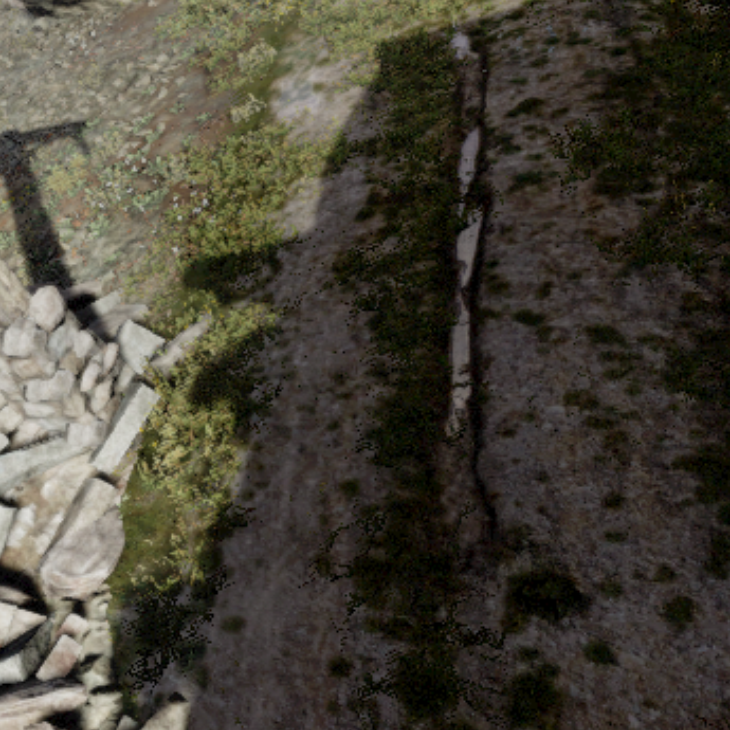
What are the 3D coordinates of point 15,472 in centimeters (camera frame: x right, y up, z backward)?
(-246, -75, -452)

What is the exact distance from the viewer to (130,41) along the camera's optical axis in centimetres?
968

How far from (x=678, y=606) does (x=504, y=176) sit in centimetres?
340

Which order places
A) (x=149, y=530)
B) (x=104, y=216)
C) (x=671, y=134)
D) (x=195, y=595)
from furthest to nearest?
(x=104, y=216) > (x=671, y=134) > (x=149, y=530) > (x=195, y=595)

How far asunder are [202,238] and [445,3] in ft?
12.8

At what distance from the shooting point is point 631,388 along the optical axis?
4.20m

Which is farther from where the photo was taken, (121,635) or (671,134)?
(671,134)

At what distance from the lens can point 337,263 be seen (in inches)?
216

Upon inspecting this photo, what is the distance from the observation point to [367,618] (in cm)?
380

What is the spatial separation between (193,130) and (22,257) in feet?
8.05

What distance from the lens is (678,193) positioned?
497 cm

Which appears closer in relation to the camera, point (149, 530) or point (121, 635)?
point (121, 635)

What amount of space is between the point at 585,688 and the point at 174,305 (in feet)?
13.8

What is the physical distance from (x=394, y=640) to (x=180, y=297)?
11.5ft

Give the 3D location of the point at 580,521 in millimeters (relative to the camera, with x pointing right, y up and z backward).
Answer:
(1105, -809, -3839)

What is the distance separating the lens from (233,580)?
4.06 meters

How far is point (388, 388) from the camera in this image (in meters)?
4.66

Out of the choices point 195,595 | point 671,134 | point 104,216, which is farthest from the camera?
point 104,216

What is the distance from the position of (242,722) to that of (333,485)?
4.53 feet

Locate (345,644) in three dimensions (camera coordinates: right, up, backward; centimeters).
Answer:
(-13, -147, -374)

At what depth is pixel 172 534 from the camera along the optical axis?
170 inches

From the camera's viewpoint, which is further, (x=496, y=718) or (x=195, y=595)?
(x=195, y=595)

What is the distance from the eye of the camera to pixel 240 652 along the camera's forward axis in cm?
380
